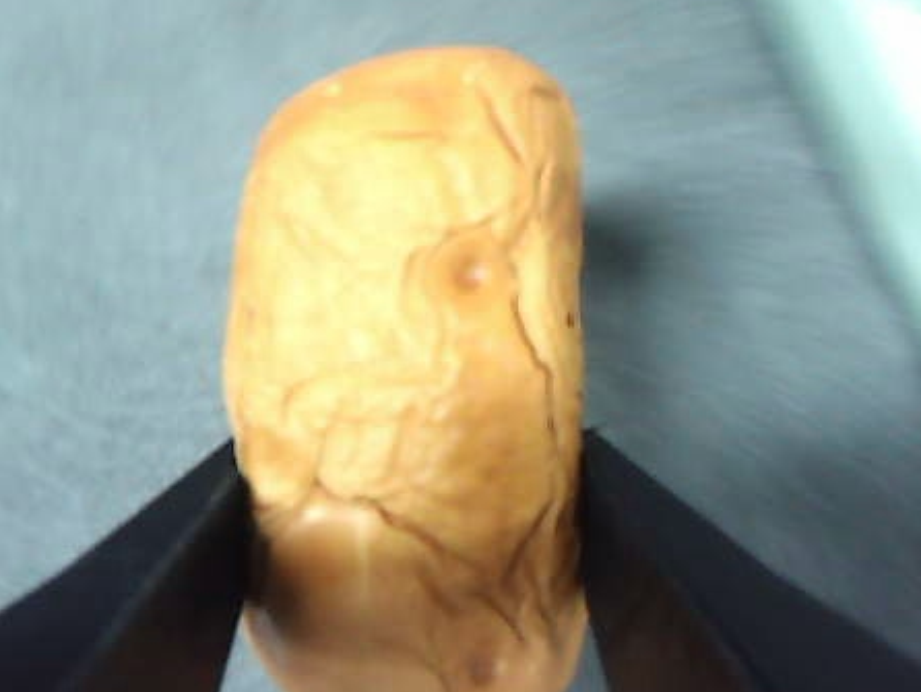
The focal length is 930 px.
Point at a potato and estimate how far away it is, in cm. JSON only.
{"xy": [403, 350], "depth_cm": 9.7}
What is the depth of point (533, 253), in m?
0.102
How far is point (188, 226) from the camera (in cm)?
19.2
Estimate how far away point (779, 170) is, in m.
0.196
